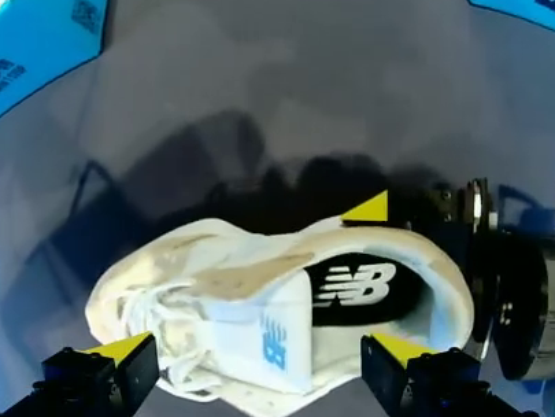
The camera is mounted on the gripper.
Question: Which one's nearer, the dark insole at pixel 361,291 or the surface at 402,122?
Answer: The dark insole at pixel 361,291.

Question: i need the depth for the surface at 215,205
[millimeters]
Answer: 238 millimeters.

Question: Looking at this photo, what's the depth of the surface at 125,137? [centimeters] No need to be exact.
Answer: 24 centimeters.

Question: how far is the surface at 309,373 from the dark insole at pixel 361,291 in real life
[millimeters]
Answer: 83 millimeters.

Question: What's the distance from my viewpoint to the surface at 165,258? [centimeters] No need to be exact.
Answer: 19 centimeters.

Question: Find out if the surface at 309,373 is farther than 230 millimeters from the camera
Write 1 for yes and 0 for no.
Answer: 0

